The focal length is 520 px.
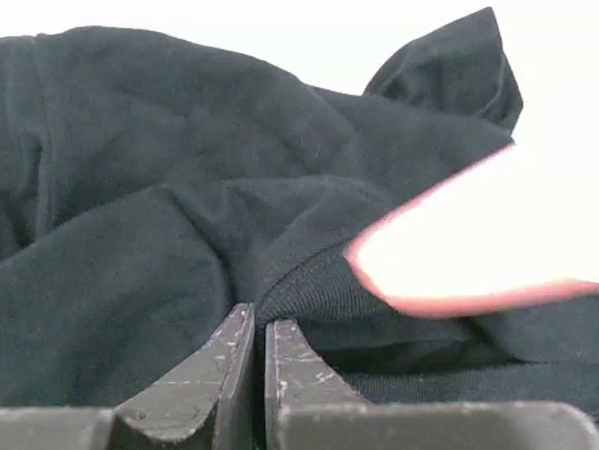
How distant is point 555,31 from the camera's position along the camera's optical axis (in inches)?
7.94

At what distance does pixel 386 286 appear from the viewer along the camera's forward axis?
0.152 m

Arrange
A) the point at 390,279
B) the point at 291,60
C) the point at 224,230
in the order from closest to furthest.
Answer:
the point at 390,279 < the point at 224,230 < the point at 291,60

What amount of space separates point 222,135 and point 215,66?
24 millimetres

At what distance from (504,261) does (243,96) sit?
0.103m

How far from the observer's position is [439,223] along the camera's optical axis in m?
0.168

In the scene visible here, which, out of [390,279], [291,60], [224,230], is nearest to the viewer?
[390,279]

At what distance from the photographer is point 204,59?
18.6 cm

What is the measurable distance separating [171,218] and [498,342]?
0.377 ft

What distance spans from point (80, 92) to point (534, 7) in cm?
16.8

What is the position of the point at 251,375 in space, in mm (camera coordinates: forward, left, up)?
(116, 11, -34)

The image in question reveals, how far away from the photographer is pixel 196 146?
185 mm

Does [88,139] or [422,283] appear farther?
[88,139]

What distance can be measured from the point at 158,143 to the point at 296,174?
5.0 centimetres

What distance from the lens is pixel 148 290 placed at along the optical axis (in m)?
0.168

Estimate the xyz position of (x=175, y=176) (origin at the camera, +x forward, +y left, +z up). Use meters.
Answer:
(0.184, 0.044, 0.017)

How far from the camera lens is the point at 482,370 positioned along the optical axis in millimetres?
166

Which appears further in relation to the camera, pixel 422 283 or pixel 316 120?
pixel 316 120

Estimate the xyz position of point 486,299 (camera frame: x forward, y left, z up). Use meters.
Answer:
(0.162, -0.058, -0.023)

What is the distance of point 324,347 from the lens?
0.496 ft

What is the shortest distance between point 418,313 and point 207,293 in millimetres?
68

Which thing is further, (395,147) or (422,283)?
(395,147)

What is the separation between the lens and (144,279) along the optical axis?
0.169 metres
